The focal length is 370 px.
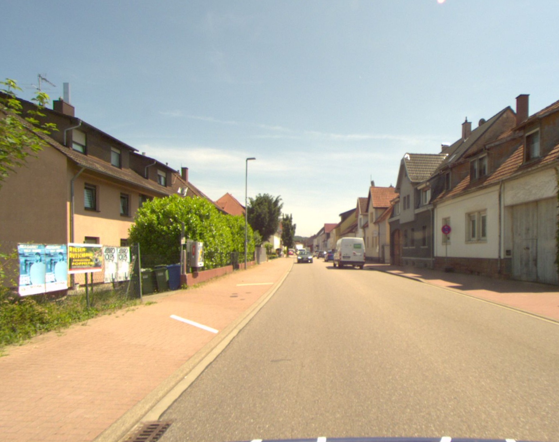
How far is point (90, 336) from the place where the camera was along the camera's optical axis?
722 cm

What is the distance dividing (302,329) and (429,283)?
35.0 ft

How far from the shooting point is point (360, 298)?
11792 millimetres

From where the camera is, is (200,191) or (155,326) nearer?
(155,326)

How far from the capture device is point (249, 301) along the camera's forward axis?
11942 millimetres

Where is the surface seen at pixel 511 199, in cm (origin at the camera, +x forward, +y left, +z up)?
(1530, -1032, 94)

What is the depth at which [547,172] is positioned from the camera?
12852 millimetres

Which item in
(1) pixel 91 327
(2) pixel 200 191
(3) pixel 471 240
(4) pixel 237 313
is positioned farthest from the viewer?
(2) pixel 200 191

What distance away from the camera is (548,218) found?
43.7ft

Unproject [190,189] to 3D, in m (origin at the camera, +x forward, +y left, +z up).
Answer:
(39.80, 8.81, 3.11)

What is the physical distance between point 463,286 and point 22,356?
48.1 ft

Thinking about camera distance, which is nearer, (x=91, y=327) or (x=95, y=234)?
(x=91, y=327)

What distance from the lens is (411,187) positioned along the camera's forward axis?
1139 inches

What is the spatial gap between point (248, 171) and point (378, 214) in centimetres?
2050

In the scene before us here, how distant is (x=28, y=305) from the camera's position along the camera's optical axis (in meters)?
7.29

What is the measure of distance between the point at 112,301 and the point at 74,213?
11.4 m

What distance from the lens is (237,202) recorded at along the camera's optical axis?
75.3 metres

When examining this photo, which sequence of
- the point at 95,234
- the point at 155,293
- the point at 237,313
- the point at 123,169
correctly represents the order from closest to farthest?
the point at 237,313 < the point at 155,293 < the point at 95,234 < the point at 123,169

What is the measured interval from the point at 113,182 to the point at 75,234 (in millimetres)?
4090

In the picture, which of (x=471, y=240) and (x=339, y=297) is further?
(x=471, y=240)

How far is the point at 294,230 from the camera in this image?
71.6 m

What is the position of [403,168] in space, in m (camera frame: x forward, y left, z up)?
(30.72, -10.68, 4.47)

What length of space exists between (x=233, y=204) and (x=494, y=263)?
6194 cm
